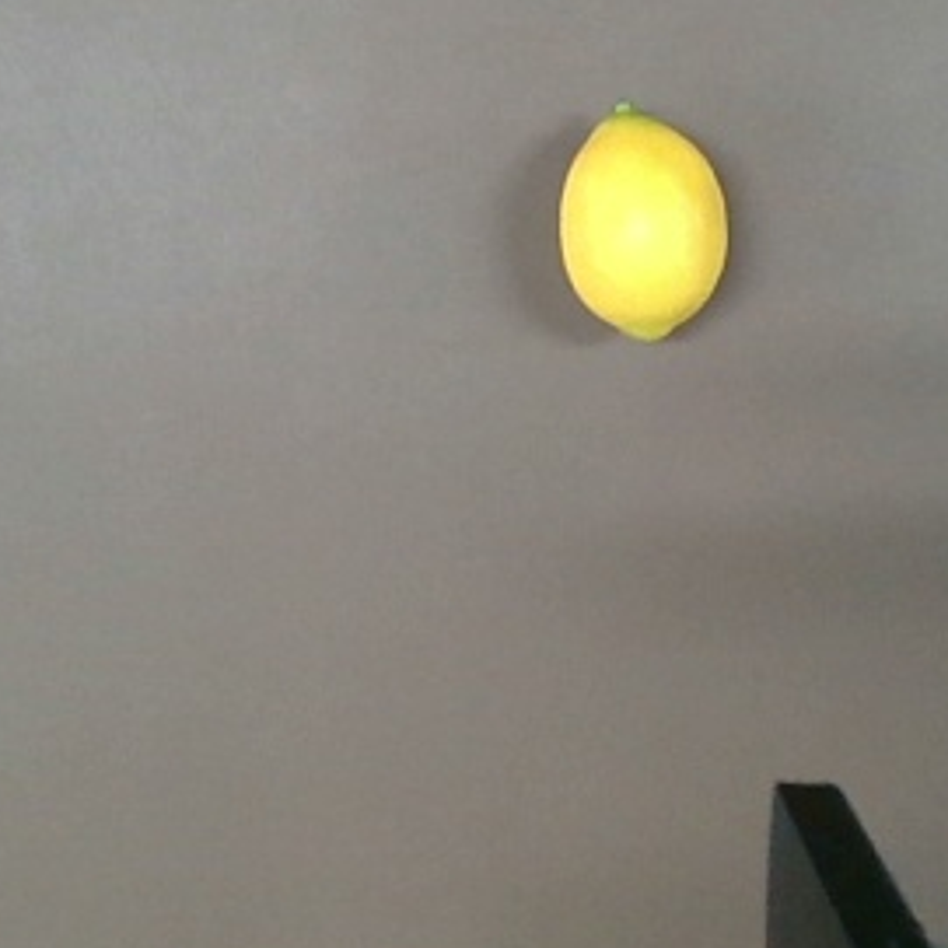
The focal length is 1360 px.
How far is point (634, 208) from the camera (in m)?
0.52
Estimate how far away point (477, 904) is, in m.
0.58
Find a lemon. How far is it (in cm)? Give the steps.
Position in the image: (645, 222)
Endpoints: (598, 315), (688, 136)
Size in pixels = sqrt((688 - 598)^2 + (315 - 136)^2) = 200 px
True size: about 7.8 cm
Depth = focal length * true size / size in pixels = 1360 * 7.8 / 200 = 53.0 cm
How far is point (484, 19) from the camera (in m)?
0.56
